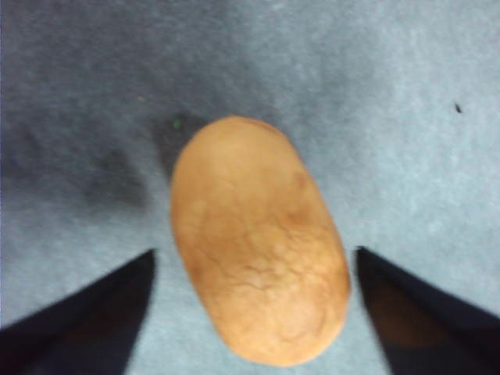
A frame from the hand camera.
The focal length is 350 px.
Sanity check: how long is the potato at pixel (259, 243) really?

89 mm.

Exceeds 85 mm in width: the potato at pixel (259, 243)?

no

